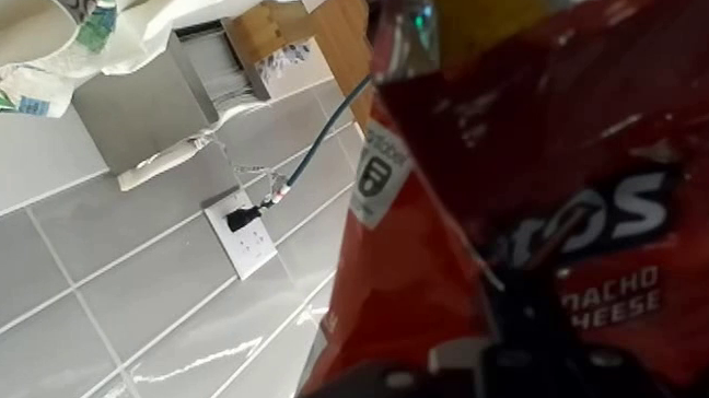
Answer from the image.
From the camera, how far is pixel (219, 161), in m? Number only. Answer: 1.184
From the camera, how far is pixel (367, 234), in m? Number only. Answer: 0.157
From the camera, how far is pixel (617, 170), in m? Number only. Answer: 0.146
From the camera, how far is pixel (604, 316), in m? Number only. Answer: 0.157
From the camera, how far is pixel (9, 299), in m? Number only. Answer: 0.801
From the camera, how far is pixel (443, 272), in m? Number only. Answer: 0.155
